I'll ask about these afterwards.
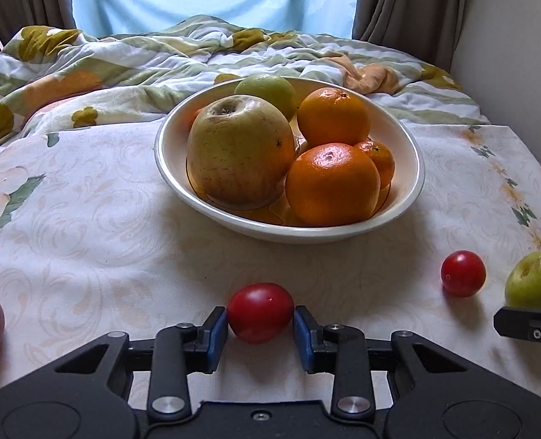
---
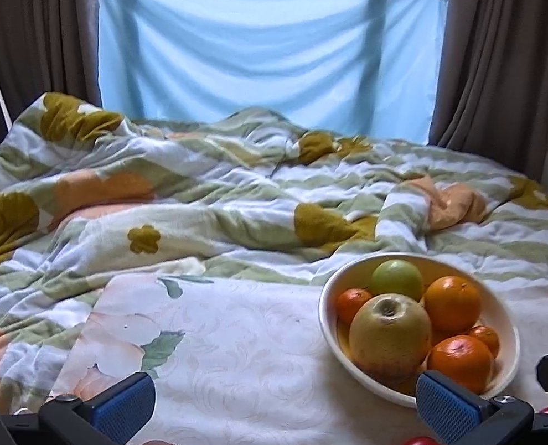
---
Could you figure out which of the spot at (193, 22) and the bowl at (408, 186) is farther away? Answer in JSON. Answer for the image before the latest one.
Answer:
{"value": "spot at (193, 22)"}
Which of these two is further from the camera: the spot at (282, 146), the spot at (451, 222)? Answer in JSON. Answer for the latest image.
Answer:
{"value": "spot at (282, 146)"}
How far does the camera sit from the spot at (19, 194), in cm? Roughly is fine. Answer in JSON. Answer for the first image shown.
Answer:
{"value_cm": 21}
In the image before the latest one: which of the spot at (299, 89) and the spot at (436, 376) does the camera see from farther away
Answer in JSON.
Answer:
{"value": "spot at (299, 89)"}
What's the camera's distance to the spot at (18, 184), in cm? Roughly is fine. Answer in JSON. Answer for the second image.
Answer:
{"value_cm": 88}
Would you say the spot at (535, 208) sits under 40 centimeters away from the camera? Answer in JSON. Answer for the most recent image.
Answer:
{"value": false}
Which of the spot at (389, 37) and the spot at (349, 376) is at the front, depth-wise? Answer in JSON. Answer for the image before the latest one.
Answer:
{"value": "spot at (349, 376)"}
